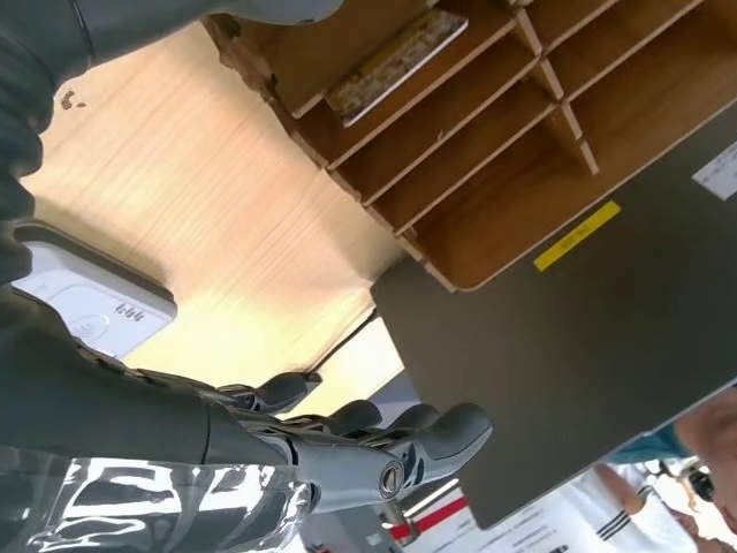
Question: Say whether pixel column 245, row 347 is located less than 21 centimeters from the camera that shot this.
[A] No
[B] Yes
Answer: [A]

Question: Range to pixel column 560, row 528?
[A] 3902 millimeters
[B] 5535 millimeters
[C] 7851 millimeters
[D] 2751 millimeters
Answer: [B]

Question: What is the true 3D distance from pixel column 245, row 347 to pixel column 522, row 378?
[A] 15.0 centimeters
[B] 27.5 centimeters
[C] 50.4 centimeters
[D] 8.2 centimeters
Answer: [B]

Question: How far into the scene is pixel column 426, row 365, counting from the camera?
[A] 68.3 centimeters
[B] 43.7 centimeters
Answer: [B]

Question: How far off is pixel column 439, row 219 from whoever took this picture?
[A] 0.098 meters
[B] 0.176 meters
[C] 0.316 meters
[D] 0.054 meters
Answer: [C]

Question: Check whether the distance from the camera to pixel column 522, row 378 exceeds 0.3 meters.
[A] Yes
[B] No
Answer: [A]

